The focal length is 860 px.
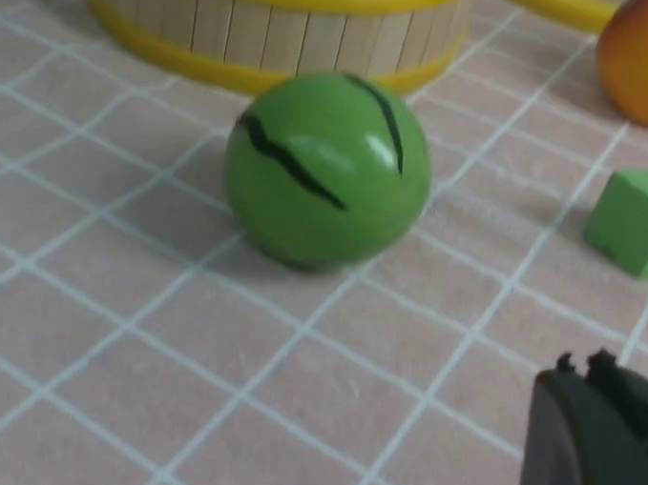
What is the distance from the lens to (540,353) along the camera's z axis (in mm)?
323

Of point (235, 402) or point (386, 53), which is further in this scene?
point (386, 53)

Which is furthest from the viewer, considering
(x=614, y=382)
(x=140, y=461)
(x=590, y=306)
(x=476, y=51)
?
(x=476, y=51)

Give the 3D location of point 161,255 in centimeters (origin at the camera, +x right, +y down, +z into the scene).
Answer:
(-6.0, 0.5, 31.5)

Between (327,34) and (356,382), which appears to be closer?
(356,382)

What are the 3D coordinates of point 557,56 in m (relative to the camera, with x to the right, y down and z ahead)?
(0.132, -0.106, 0.508)

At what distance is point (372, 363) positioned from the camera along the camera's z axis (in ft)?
0.983

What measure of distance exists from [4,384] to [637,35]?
0.339 meters

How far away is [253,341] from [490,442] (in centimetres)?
8.3

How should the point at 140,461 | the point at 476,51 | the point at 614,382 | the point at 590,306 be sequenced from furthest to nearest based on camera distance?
the point at 476,51 > the point at 590,306 > the point at 140,461 > the point at 614,382

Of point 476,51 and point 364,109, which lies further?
point 476,51

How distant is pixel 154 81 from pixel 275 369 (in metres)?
0.175

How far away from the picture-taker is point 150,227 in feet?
1.067

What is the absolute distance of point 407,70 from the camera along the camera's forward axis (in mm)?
440

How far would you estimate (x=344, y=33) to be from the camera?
0.408m

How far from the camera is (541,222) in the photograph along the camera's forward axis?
383mm

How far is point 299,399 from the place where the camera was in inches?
11.02

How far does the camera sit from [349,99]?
0.967 ft

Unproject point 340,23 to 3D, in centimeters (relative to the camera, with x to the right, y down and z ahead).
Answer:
(0.7, -10.2, 40.3)

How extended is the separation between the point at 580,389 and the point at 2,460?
184 mm

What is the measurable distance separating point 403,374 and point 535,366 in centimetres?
5.1

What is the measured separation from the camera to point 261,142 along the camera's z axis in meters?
0.292

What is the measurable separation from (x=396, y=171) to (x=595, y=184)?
15.7cm
